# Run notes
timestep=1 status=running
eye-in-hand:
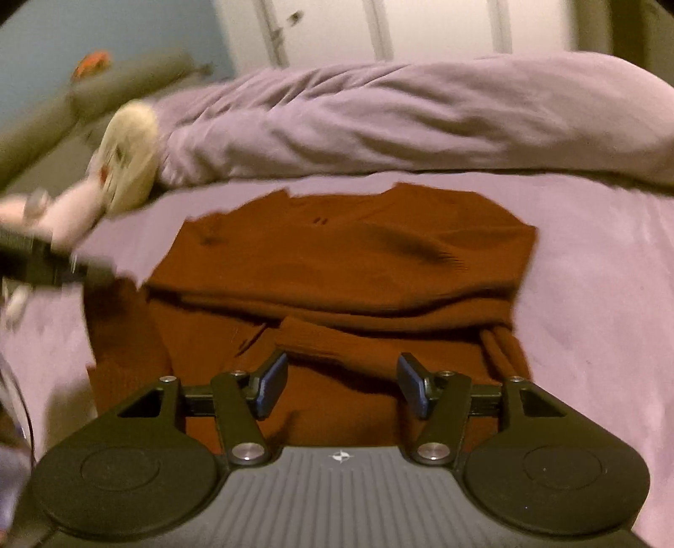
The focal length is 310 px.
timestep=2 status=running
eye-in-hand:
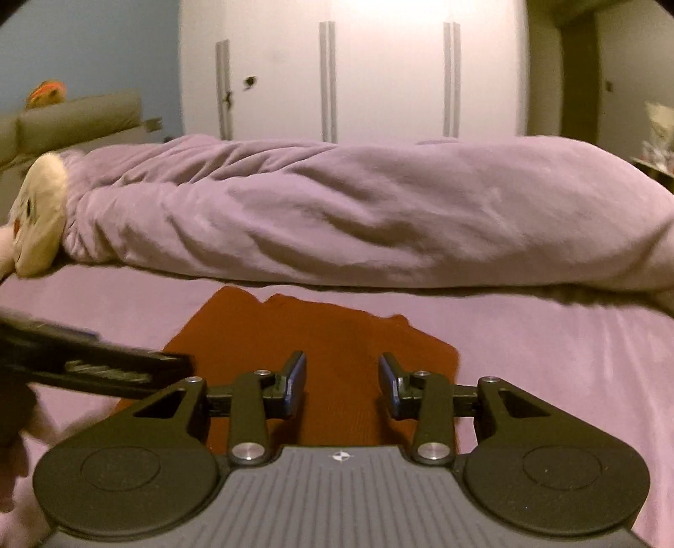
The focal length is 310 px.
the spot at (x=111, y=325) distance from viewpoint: 33 centimeters
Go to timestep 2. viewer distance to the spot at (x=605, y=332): 26 centimeters
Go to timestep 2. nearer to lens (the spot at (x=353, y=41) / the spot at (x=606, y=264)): the spot at (x=606, y=264)
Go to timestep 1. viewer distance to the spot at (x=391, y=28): 150 centimeters
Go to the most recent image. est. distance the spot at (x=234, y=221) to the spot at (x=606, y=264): 49 centimeters
